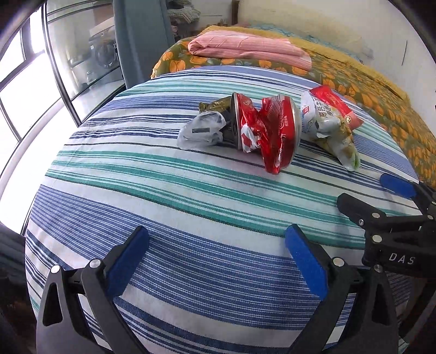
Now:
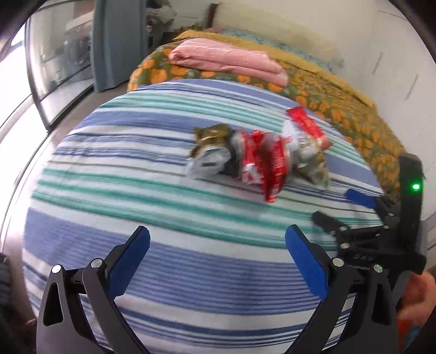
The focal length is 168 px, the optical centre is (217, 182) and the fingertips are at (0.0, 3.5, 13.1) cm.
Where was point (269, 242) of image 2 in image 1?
[271, 228]
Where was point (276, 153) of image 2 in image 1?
[281, 113]
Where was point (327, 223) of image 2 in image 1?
[354, 210]
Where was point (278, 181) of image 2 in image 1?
[281, 145]
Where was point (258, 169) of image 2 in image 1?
[255, 130]
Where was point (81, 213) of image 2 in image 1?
[79, 186]
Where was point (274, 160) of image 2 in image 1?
[280, 123]
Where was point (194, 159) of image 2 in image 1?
[186, 126]
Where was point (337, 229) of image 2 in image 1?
[368, 217]
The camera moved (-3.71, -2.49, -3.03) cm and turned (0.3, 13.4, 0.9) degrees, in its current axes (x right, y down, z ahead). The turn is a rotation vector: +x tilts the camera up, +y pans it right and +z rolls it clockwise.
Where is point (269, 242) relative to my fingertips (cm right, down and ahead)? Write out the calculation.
Match in image 1: (271, 228)
Lens distortion: small
Without the rotation = (271, 228) rotated by (-0.3, -13.4, -0.9) degrees = (231, 226)
Parallax in x = 231 − 269 = -38 px
Pixels from centre = 231 − 217 = 14 px
Depth = (focal length × move right − pixels from centre × move ahead) ÷ parallax = (168 × (-3.71) − 14 × (-3.03)) ÷ (-38) = (-623.28 − (-42.42)) ÷ (-38) = -580.86 ÷ (-38) = 15.3 cm
Right of the camera ≈ 5.1 cm
Down from the camera ≈ 6.0 cm
Offset = (right, down, depth) − fingertips = (5.1, 6.0, 15.3) − (0.0, 3.5, 13.1) = (5.1, 2.5, 2.2) cm
Between the fingers? no
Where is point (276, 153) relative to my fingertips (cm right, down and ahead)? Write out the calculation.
Match in image 1: (281, 113)
Lens distortion: significant, but it mostly cancels in the depth
Without the rotation = (281, 113) rotated by (-0.3, -13.4, -0.9) degrees = (238, 117)
Parallax in x = 238 − 276 = -38 px
Pixels from centre = 238 − 217 = 21 px
Depth = (focal length × move right − pixels from centre × move ahead) ÷ parallax = (168 × (-3.71) − 21 × (-3.03)) ÷ (-38) = (-623.28 − (-63.63)) ÷ (-38) = -559.65 ÷ (-38) = 14.7 cm
Right of the camera ≈ 5.5 cm
Down from the camera ≈ -2.7 cm
Offset = (right, down, depth) − fingertips = (5.5, -2.7, 14.7) − (0.0, 3.5, 13.1) = (5.5, -6.2, 1.6) cm
Between the fingers? no
